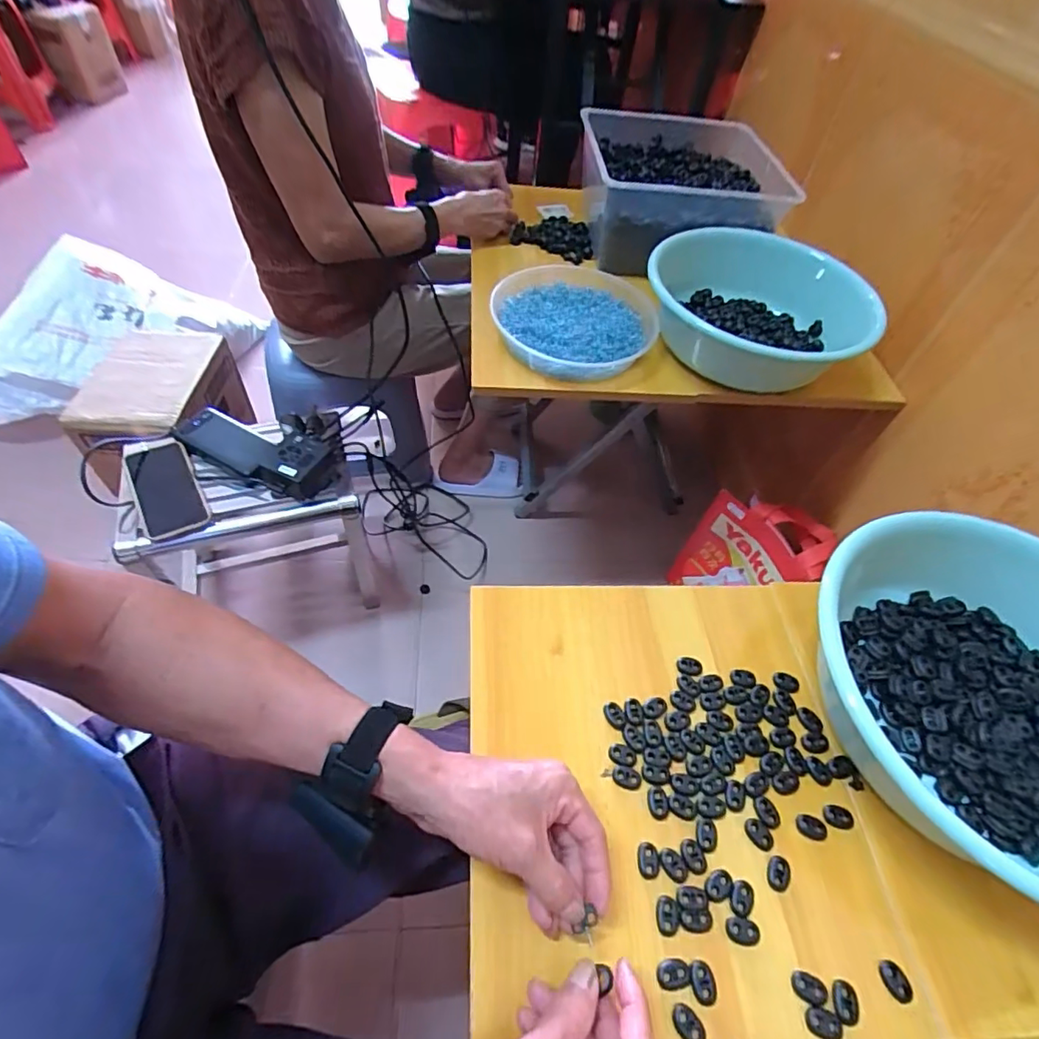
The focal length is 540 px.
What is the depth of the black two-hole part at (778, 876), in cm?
39.5
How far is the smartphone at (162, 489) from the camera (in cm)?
74.1
